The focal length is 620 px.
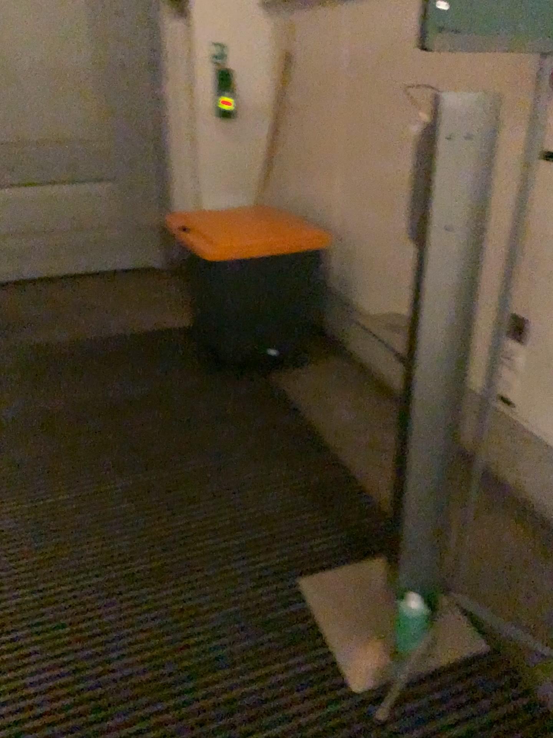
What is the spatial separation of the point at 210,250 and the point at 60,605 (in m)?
1.52

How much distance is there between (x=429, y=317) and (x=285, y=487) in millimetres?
1093

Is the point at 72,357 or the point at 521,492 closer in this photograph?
the point at 521,492

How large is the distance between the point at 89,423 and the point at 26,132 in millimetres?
2460

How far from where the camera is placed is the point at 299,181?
128 inches

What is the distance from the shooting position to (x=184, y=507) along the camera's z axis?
211cm

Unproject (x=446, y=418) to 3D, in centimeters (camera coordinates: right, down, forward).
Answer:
(41, 14, 148)

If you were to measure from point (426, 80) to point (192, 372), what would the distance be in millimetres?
1639

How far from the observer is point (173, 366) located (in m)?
3.08

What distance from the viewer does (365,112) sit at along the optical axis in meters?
2.58

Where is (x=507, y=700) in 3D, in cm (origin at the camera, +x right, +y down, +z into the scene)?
(56, 82, 150)

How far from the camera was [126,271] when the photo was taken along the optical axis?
15.0ft

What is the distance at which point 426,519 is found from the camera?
1552 millimetres

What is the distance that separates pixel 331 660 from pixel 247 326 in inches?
66.8

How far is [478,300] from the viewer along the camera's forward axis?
2.06 m

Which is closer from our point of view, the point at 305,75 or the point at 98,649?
the point at 98,649

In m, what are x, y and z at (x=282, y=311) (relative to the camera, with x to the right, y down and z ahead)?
(0.03, -0.24, 3.03)

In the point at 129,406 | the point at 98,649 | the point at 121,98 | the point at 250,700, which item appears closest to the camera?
the point at 250,700

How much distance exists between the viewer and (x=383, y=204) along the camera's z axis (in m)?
2.56

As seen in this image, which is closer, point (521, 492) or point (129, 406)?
point (521, 492)

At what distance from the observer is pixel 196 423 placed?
260 cm

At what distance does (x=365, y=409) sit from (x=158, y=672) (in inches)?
58.2

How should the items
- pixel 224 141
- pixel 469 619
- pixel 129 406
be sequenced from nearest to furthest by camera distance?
pixel 469 619 < pixel 129 406 < pixel 224 141
